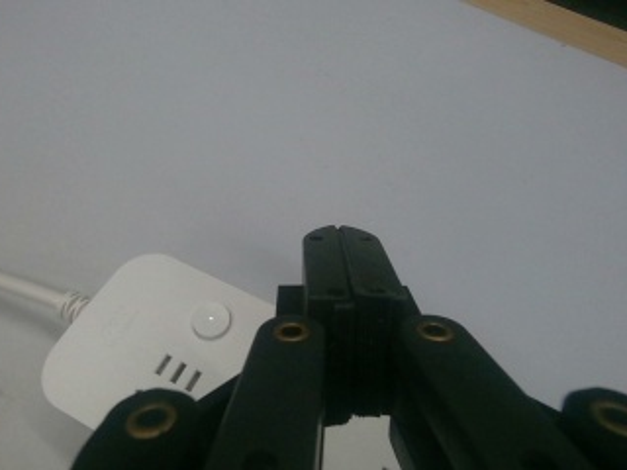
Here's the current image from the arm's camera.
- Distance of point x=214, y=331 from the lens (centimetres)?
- 16 centimetres
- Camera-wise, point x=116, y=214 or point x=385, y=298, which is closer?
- Point x=385, y=298
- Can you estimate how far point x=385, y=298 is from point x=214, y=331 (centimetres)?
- 10 centimetres
